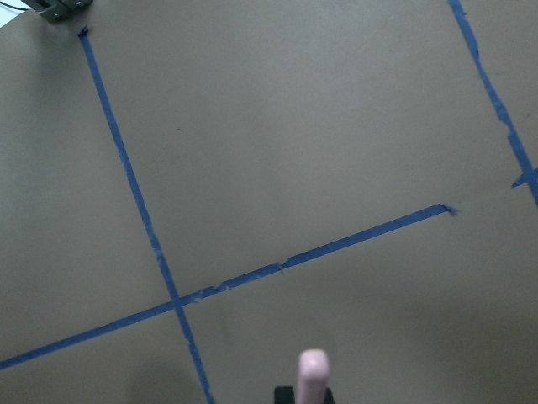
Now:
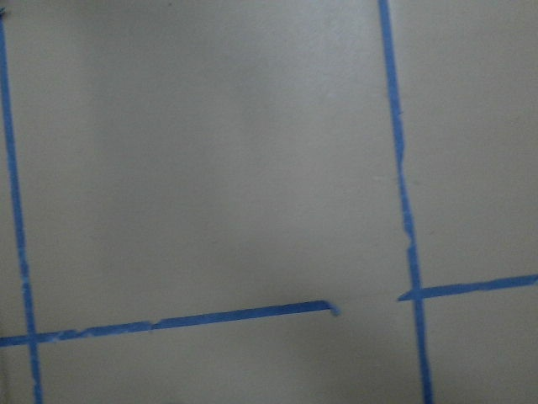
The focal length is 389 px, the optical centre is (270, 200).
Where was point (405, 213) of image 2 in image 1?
[496, 103]
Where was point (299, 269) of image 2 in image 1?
[407, 181]
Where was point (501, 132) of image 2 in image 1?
out of view
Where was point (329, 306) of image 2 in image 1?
[446, 208]
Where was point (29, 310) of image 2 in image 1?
[168, 278]
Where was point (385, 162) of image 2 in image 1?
[464, 62]
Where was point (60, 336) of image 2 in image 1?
[201, 294]
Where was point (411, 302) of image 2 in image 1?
[526, 185]
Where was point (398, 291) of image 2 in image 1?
[510, 178]
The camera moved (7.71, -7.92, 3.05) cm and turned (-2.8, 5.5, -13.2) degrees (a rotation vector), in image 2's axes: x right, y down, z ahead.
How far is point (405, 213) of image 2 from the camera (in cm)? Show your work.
Same point in image 1: (496, 103)
Lens distortion: small
Corrected for the turn = (496, 103) rotated by (2.8, -5.5, 13.2) degrees = (468, 136)
Disparity in y = 136 − 213 = -77 px
Pixels from centre = 136 − 200 = -64 px
Depth = (focal length × move down − pixels from centre × move ahead) / disparity = (389 × (-7.92) − (-64) × 3.05) / (-77) = (-3080.88 − (-195.2)) / (-77) = -2885.68 / (-77) = 37.5 cm
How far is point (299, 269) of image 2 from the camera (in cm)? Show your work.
Same point in image 1: (407, 181)
Lens distortion: small
Corrected for the turn = (407, 181) rotated by (2.8, -5.5, 13.2) degrees = (370, 190)
Disparity in y = 190 − 269 = -79 px
Pixels from centre = 190 − 200 = -10 px
Depth = (focal length × move down − pixels from centre × move ahead) / disparity = (389 × (-7.92) − (-10) × 3.05) / (-79) = (-3080.88 − (-30.5)) / (-79) = -3050.38 / (-79) = 38.6 cm
